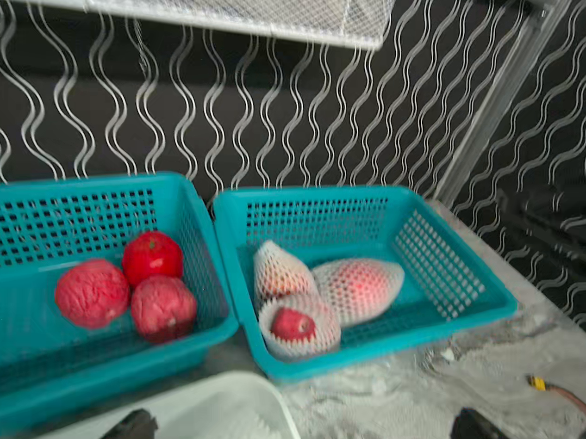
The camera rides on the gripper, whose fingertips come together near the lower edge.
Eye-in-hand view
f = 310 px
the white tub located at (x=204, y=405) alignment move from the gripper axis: Left by 3.7 inches, down by 6.3 inches.
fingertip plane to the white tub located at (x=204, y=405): 5.4 inches.
